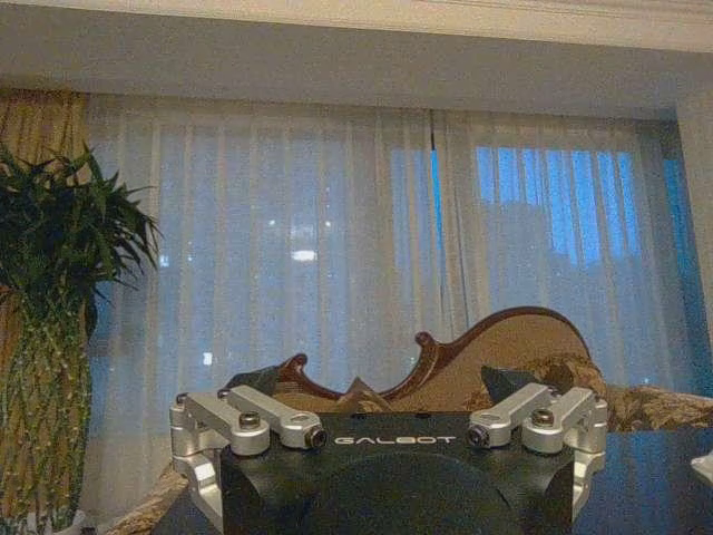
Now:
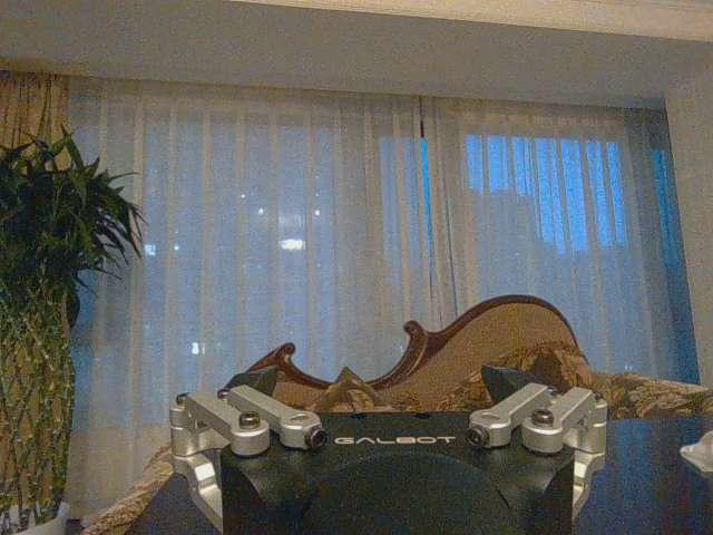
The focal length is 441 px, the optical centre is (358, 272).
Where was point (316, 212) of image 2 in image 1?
[328, 223]
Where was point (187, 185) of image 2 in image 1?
[202, 198]
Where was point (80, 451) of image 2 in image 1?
[95, 460]
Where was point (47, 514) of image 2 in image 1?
[63, 521]
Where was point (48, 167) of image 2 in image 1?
[69, 182]
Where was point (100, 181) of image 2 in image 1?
[119, 194]
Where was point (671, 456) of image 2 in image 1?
[683, 468]
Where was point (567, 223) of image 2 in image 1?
[579, 234]
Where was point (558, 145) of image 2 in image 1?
[569, 156]
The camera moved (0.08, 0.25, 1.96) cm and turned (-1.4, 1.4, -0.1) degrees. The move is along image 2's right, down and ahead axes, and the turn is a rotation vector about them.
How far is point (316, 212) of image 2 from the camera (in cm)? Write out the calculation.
Same point in image 1: (328, 223)
Lens distortion: small
Corrected for the turn = (328, 223) rotated by (1.4, -1.4, 0.1) degrees = (317, 212)
Shift in x = 317 − 316 = 1 px, too small to triangulate
Depth ≈ 265.3 cm
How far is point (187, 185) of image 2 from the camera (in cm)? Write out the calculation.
Same point in image 1: (202, 198)
Lens distortion: small
Corrected for the turn = (202, 198) rotated by (1.4, -1.4, 0.1) degrees = (189, 186)
Shift in x = 189 − 187 = 2 px, too small to triangulate
Depth ≈ 252.8 cm
